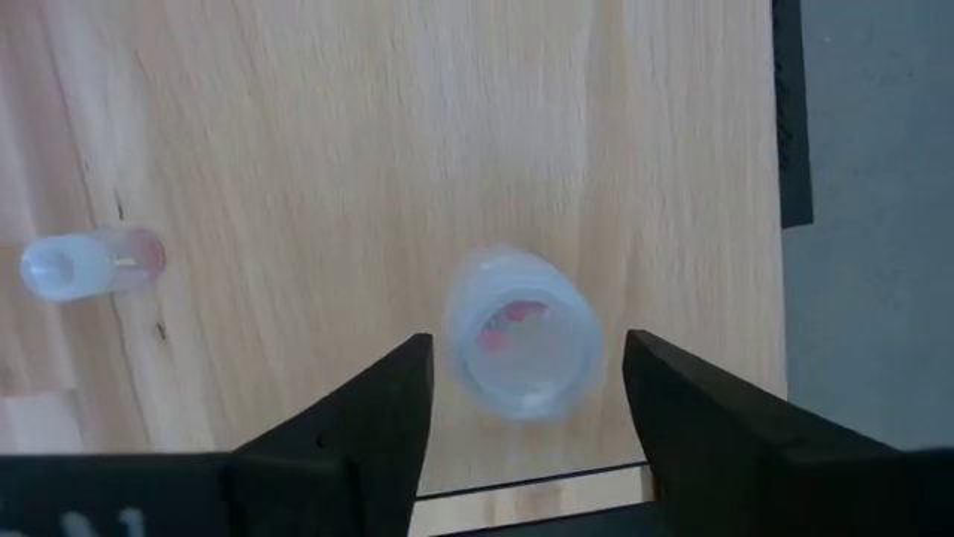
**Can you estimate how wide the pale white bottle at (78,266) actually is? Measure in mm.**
32 mm.

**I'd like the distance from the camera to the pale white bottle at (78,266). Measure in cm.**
23.5 cm.

